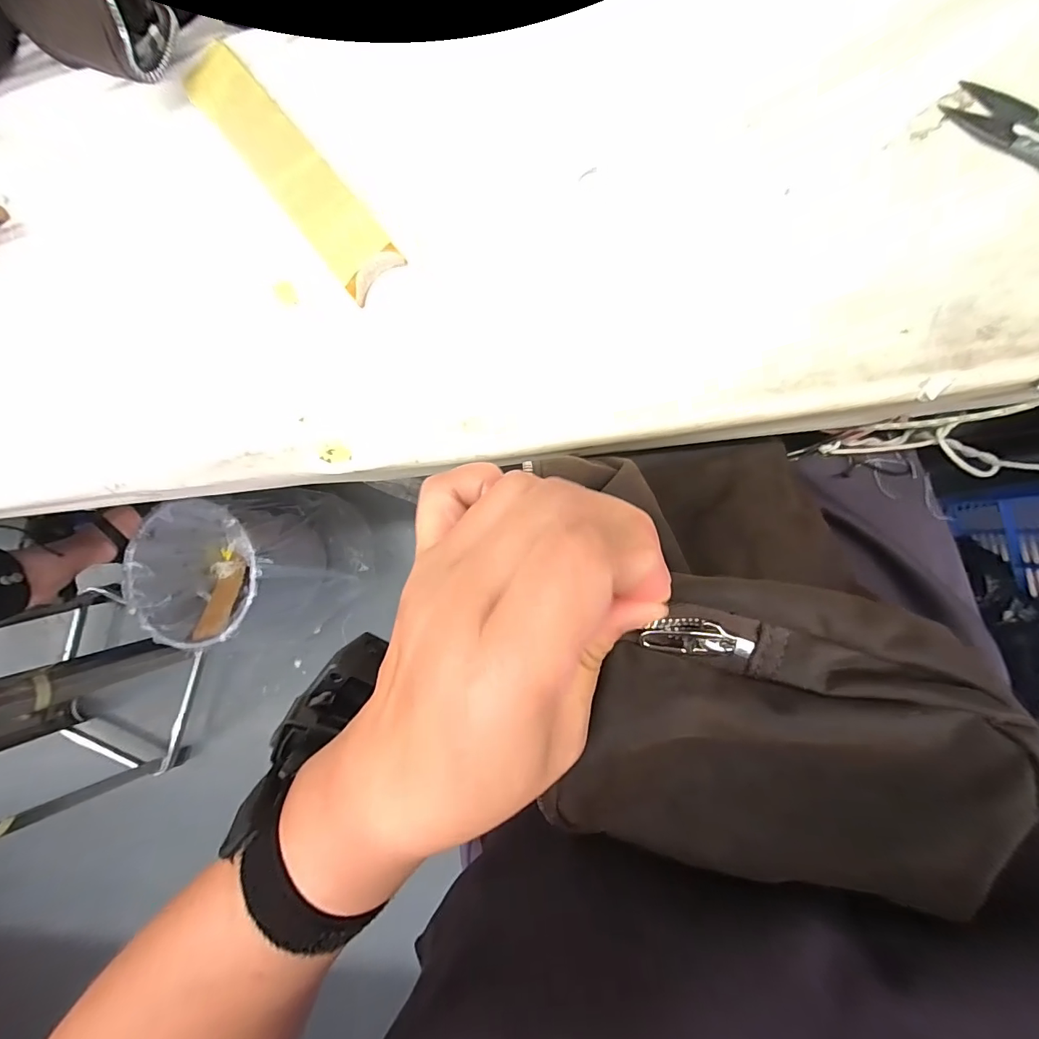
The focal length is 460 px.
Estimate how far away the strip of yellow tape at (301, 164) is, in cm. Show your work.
Opposite edges: (199, 57), (379, 277)
Actual size ~ 15.7 cm
Size in pixels = sqrt((379 - 199)**2 + (277 - 57)**2) = 284 px
Distance from the camera = focal length * actual size / size in pixels = 460 * 15.7 / 284 = 25.4 cm
